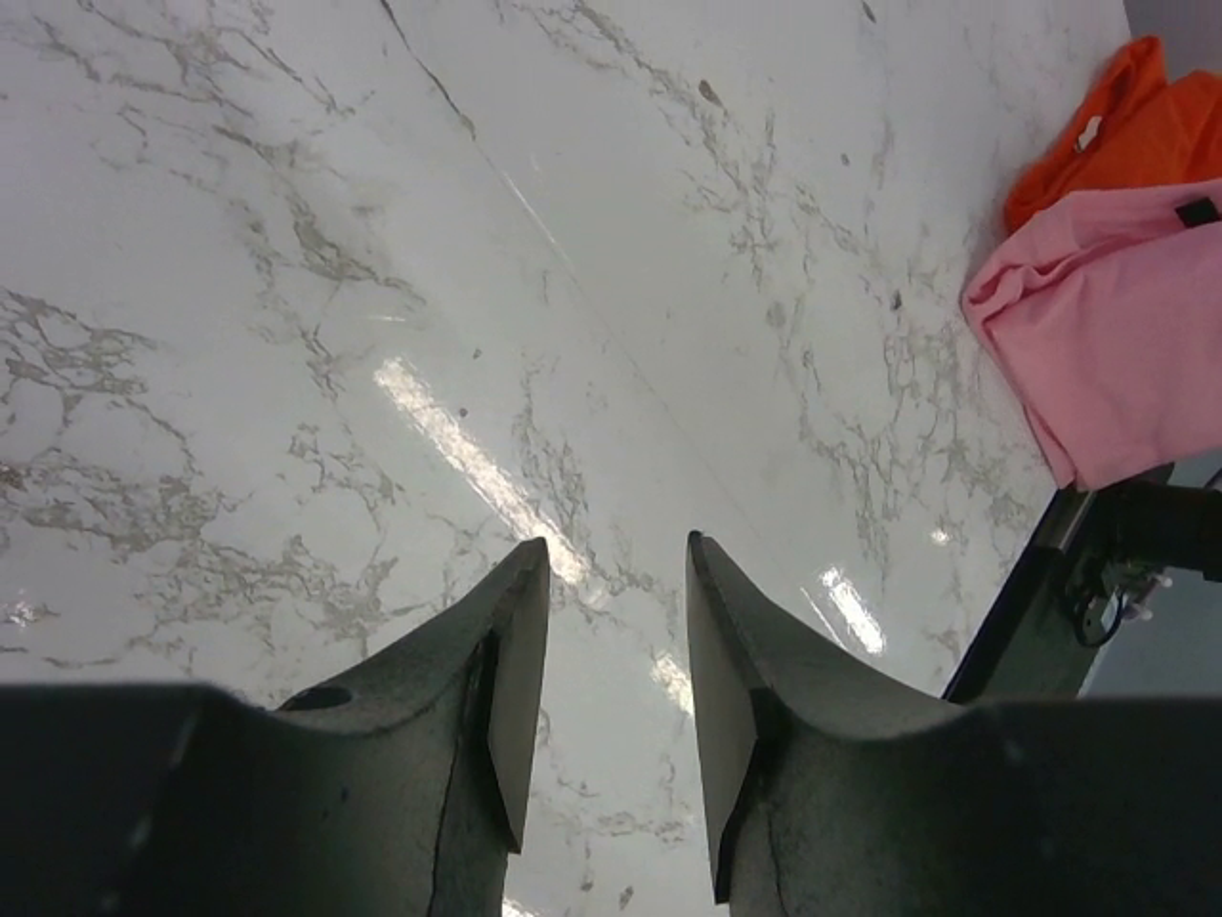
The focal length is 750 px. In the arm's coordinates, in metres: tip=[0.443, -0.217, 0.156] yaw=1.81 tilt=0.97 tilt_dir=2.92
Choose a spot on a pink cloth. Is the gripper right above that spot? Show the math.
Pink cloth: at (1093, 306)
Spot straight below the gripper: (403, 499)
Offset right in the picture ≈ 0.419 m
Offset up in the picture ≈ 0.097 m
Picture right, in the arm's axes = (cos(yaw), sin(yaw)) = (cos(1.81), sin(1.81)) = (-0.237, 0.972)
Picture up, in the arm's axes = (-sin(yaw), cos(yaw)) = (-0.972, -0.237)
Move = offset right × picture right + offset up × picture up = 0.419 × (-0.237, 0.972) + 0.097 × (-0.972, -0.237) = (-0.194, 0.384) m
Target = tip + move = (0.443, -0.217) + (-0.194, 0.384) = (0.249, 0.167) m
Distance to move = √((-0.194)² + 0.384²) = 0.430 m
Lined up (within 0.02 m)? 0.430 ≥ 0.02, so no
